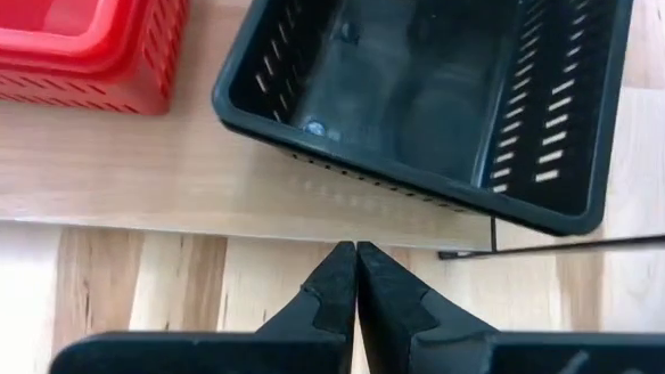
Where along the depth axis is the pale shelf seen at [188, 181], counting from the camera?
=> Close to 0.187 m.
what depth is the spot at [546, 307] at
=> Approximately 0.204 m.
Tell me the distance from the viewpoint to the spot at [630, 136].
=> Approximately 0.233 m.
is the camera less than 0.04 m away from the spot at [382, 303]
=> No.
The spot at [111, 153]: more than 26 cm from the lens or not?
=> No.
